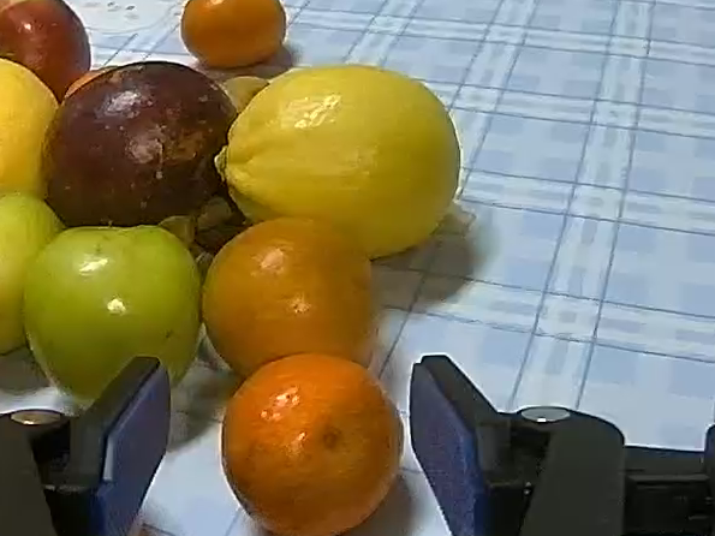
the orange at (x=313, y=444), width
3.9 cm
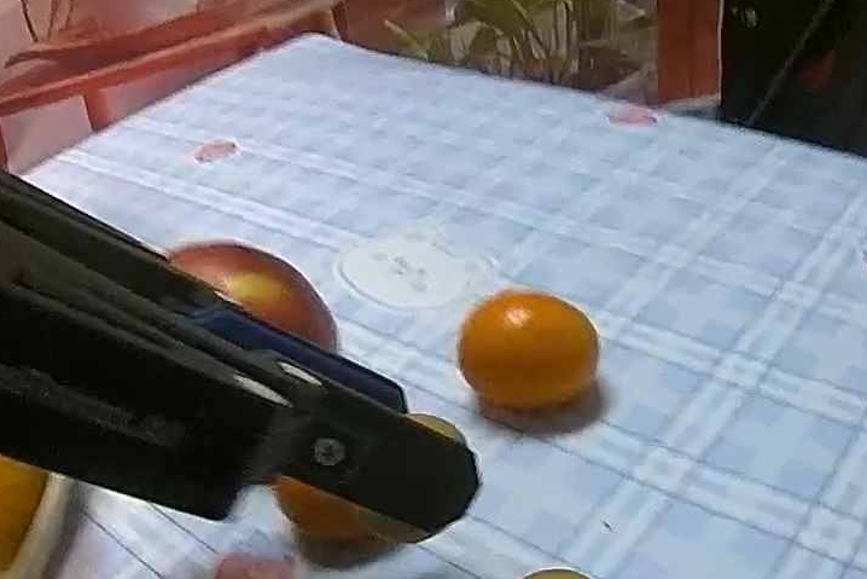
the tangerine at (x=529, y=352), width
4.1 cm
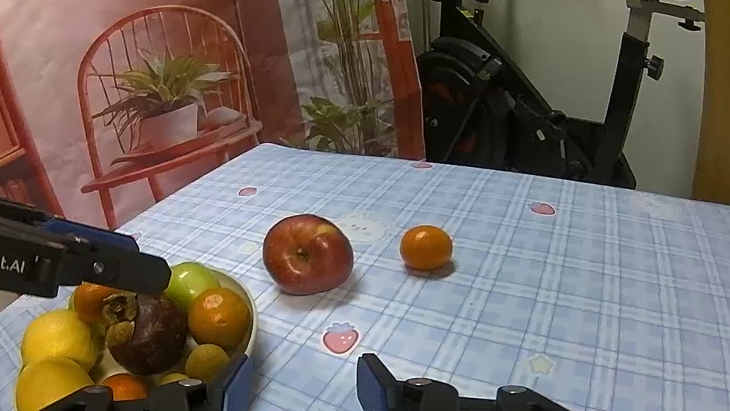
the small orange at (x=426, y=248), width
4.1 cm
